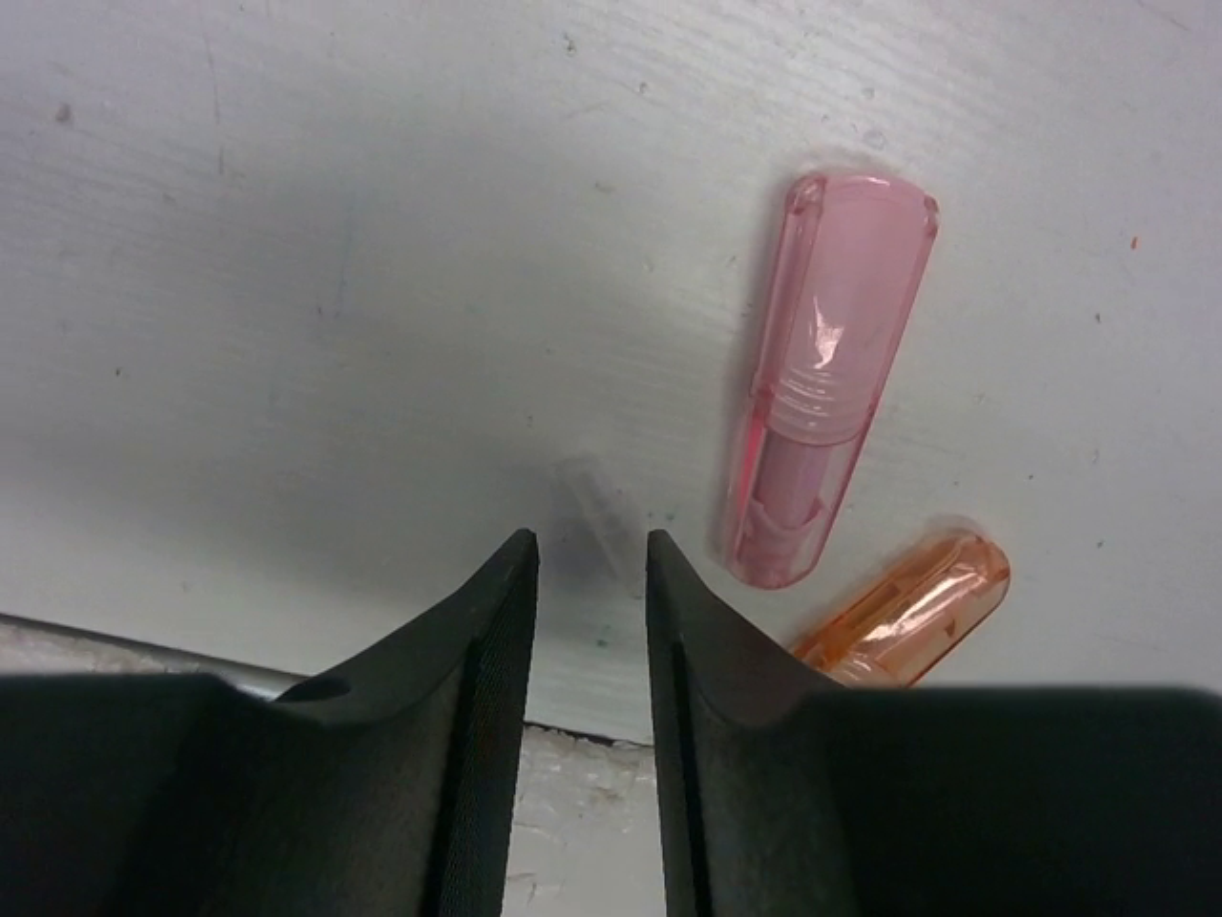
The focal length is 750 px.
From where the picture was taken, the pink cap is about 132 millimetres away.
Measured along its longest side, the pink cap is about 84 millimetres.
